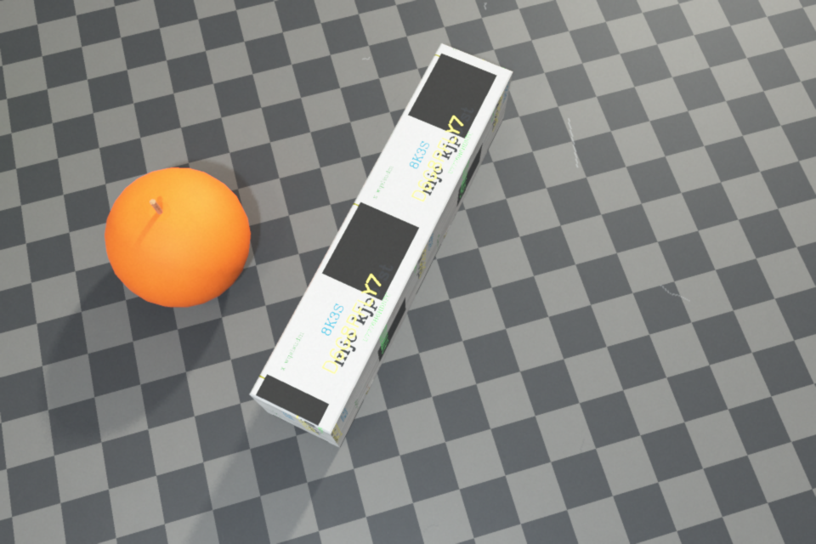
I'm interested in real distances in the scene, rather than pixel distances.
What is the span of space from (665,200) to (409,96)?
14.4 centimetres

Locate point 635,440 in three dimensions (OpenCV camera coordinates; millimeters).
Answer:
(104, 77, 363)

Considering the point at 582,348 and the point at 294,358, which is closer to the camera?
the point at 294,358

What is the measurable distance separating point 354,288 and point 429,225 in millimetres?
44

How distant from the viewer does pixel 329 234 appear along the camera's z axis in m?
0.398

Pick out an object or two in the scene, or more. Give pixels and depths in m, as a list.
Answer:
- box (384,248): 0.346 m

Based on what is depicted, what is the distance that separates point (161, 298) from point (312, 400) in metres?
0.085

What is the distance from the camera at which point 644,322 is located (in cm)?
38.2

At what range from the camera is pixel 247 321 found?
1.258ft

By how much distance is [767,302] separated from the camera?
1.262ft

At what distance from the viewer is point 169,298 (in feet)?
1.149

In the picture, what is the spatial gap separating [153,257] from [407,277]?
0.108 m

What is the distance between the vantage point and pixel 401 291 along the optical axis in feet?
1.116

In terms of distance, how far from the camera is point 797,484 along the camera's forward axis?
14.02 inches

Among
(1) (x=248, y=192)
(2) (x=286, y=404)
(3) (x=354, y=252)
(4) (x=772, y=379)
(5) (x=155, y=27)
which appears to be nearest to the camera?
(2) (x=286, y=404)

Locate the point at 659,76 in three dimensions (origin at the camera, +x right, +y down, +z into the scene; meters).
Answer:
(0.135, -0.105, 0.427)

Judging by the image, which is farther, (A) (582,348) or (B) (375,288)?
(A) (582,348)

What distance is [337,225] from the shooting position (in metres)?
0.400
